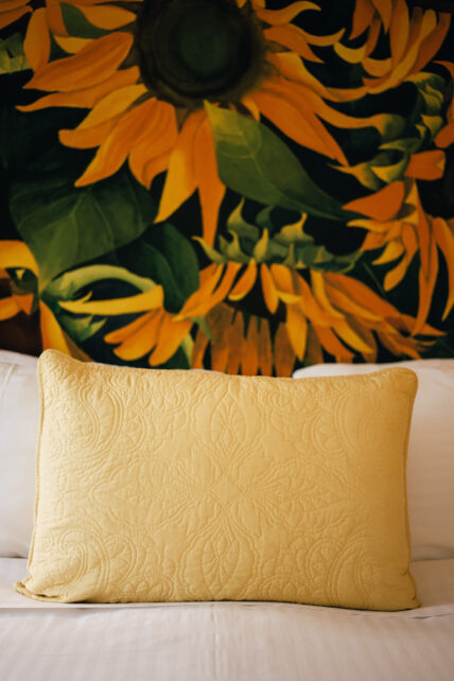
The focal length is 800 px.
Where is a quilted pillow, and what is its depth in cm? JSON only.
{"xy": [220, 487], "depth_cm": 134.9}
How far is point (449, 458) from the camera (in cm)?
156.6
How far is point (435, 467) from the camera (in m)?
1.560
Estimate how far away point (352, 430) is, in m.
1.383
